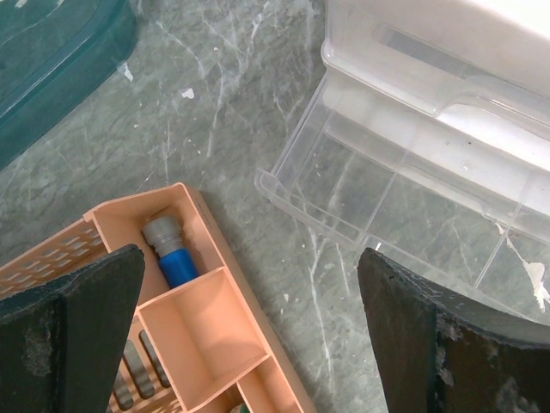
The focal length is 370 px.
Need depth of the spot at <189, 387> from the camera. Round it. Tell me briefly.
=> Maybe 27 cm.
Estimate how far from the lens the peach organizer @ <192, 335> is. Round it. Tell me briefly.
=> Somewhere near 32 cm.
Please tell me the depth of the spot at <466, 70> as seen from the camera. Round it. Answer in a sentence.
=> It's about 18 cm away.
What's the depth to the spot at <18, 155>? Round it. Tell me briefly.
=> Depth: 39 cm.
